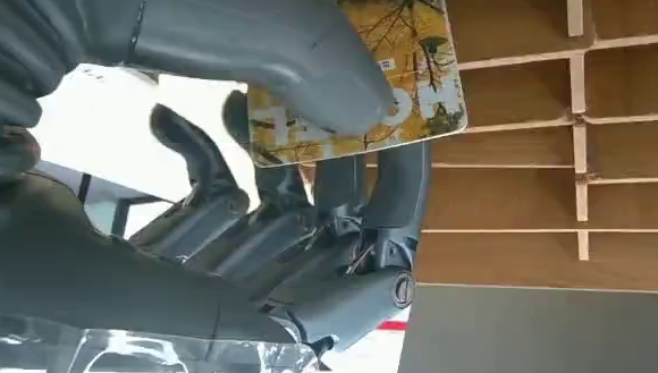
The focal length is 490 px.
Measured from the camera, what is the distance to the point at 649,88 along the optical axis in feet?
0.448

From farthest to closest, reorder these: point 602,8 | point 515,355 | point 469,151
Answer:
point 515,355 > point 469,151 > point 602,8

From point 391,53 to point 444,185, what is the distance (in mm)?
102

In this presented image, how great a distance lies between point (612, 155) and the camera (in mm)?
159

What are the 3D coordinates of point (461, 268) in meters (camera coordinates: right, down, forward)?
(0.062, 0.038, 0.225)

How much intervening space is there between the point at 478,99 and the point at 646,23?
2.17 inches

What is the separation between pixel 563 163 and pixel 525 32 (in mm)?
57

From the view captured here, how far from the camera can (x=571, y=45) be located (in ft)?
0.402

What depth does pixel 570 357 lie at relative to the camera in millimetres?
284

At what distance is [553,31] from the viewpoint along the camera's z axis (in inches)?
4.94

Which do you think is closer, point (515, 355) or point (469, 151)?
point (469, 151)

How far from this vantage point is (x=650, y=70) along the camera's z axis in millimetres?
139

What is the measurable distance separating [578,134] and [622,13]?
3.8cm

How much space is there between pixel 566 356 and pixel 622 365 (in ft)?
0.101

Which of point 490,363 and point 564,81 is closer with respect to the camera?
point 564,81

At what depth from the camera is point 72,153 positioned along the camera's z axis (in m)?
0.555

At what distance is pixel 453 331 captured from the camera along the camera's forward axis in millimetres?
338

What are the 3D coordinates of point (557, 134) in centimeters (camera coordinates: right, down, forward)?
(8.1, -1.9, 16.7)

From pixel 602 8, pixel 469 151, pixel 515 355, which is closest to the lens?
pixel 602 8

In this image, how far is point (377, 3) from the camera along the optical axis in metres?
0.133

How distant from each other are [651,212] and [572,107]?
6.4 centimetres

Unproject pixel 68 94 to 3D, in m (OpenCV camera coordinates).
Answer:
(-0.174, -0.062, 0.346)

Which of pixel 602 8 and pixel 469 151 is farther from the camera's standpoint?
pixel 469 151
